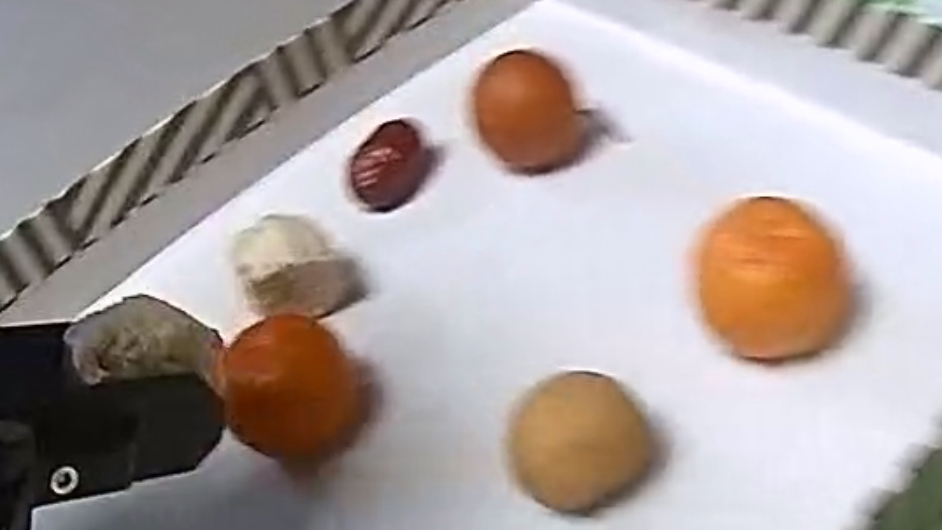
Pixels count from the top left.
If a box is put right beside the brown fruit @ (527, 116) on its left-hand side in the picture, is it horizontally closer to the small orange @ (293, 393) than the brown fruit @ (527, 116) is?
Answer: yes
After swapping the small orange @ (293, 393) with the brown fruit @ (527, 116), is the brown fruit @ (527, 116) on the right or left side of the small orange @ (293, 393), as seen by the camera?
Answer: left
